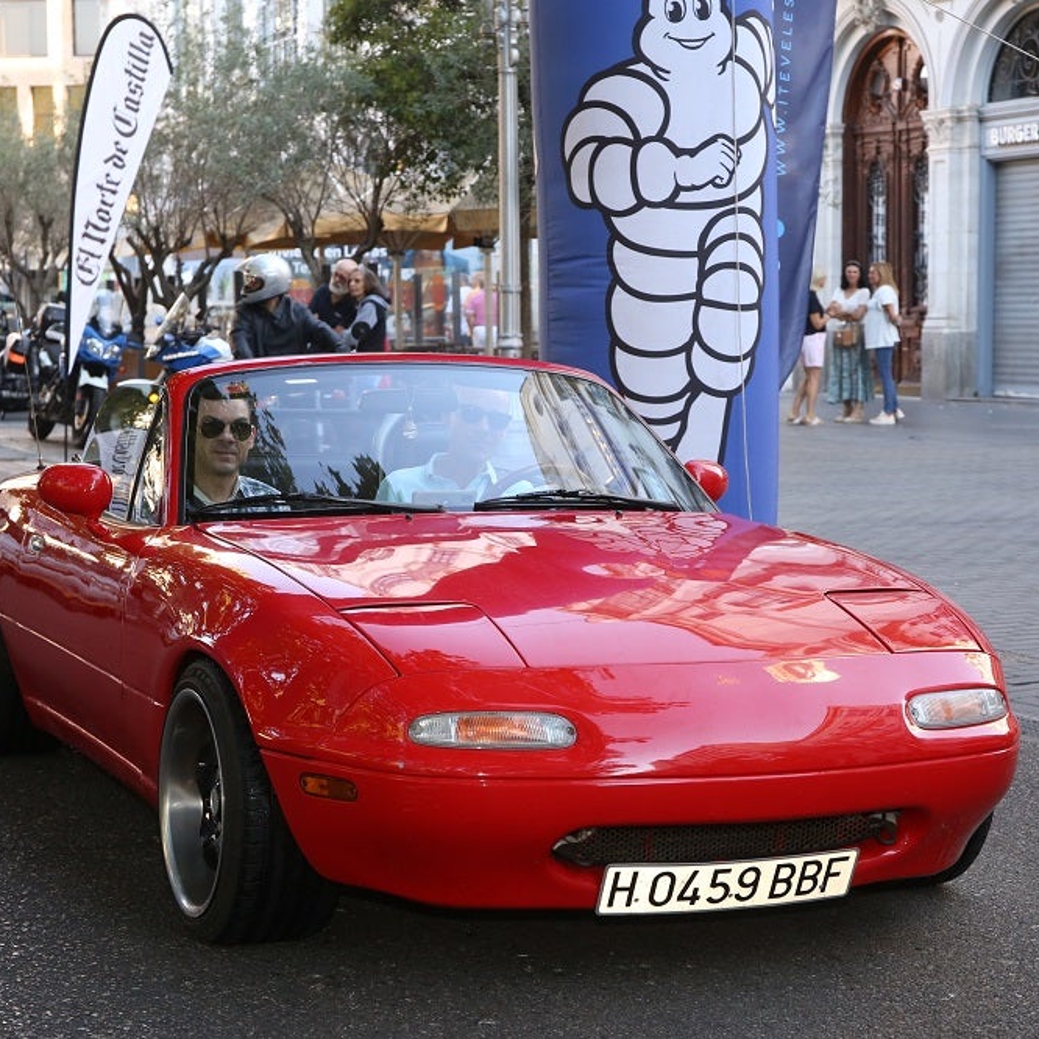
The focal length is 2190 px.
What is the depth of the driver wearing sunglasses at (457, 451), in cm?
534.0
